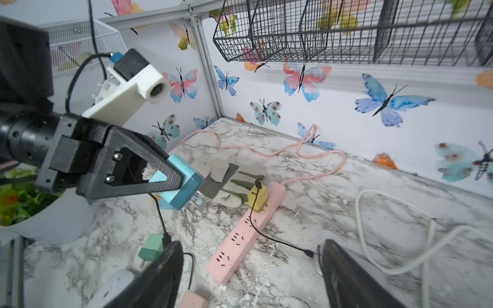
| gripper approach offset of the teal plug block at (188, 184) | 77 millimeters |
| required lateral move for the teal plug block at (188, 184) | Left |
